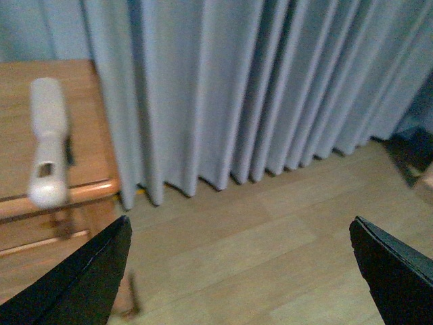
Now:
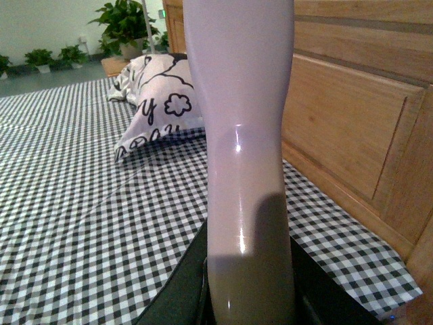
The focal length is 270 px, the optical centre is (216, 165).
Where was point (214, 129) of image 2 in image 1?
moved
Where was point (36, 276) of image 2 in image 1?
out of view
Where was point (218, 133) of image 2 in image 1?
moved
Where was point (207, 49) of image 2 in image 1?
moved
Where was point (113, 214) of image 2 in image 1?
out of view
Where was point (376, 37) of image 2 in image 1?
out of view
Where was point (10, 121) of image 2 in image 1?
out of view
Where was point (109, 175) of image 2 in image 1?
out of view
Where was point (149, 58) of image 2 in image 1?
out of view
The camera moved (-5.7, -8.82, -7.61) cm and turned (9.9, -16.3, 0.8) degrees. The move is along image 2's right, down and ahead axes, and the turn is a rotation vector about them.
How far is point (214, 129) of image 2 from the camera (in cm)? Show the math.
Match in image 1: it moved, so can't triangulate
Depth ≈ 8.4 cm
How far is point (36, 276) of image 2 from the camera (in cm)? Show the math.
Match in image 1: out of view, so can't triangulate
Depth ≈ 42.7 cm
